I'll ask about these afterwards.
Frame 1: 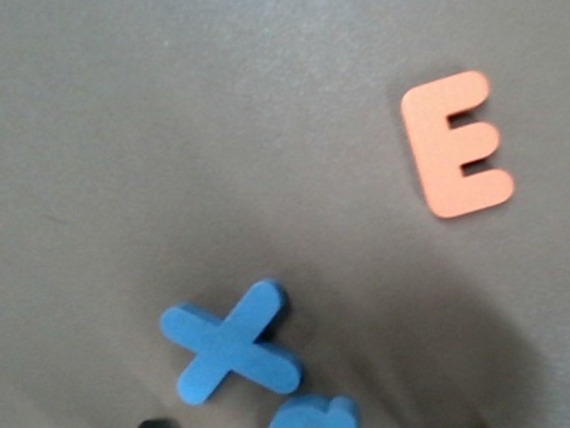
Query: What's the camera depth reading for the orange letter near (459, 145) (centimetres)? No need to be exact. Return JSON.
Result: {"value_cm": 13}
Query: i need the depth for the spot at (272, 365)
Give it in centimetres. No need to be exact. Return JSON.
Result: {"value_cm": 14}
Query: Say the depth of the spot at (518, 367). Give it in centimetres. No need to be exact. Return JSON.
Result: {"value_cm": 13}
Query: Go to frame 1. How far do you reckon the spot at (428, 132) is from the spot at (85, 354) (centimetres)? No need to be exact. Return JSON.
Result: {"value_cm": 11}
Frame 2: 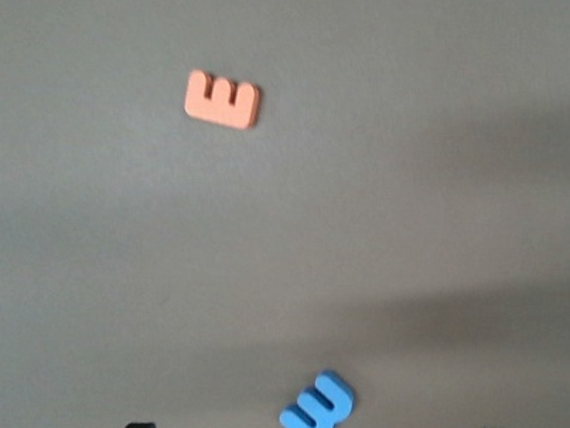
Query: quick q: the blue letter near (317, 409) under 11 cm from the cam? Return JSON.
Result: {"value": false}
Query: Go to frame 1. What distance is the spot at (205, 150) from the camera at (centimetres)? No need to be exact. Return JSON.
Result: {"value_cm": 14}
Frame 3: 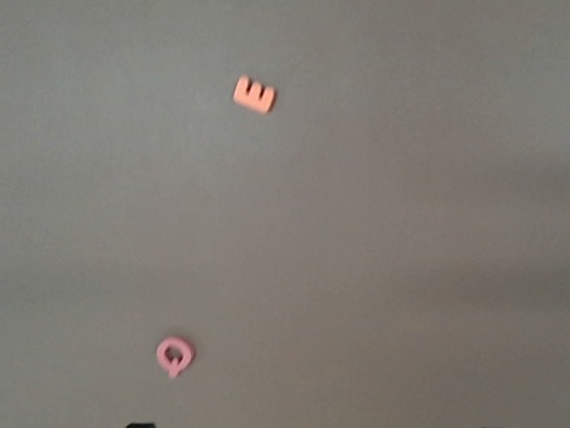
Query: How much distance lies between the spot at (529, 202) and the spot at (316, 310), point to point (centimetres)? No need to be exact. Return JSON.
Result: {"value_cm": 21}
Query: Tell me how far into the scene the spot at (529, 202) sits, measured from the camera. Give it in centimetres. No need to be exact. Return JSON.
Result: {"value_cm": 46}
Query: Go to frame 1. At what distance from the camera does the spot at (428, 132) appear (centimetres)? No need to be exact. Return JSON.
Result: {"value_cm": 13}
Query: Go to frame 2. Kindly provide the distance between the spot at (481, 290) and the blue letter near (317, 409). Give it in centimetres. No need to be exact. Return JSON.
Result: {"value_cm": 10}
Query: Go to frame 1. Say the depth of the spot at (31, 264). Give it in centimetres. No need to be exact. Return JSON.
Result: {"value_cm": 16}
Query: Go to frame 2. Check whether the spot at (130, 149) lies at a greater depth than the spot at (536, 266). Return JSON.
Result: {"value": true}
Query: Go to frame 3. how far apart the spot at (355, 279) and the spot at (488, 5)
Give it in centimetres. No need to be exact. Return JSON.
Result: {"value_cm": 26}
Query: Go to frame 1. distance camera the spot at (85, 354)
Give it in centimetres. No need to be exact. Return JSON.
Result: {"value_cm": 15}
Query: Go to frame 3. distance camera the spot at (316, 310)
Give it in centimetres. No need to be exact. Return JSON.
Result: {"value_cm": 50}
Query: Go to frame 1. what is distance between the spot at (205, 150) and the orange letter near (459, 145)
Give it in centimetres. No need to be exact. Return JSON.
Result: {"value_cm": 6}
